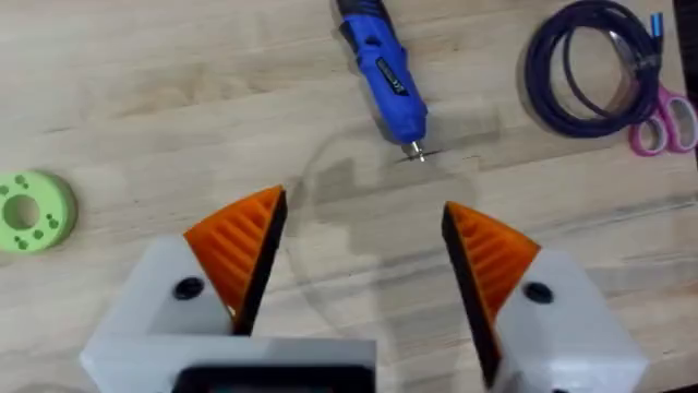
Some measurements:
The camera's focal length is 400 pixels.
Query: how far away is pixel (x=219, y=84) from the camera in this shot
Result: 449 mm
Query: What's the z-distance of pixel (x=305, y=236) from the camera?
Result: 461 mm
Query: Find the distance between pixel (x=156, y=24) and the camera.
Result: 443 mm
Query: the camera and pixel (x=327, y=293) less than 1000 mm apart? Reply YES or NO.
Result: YES
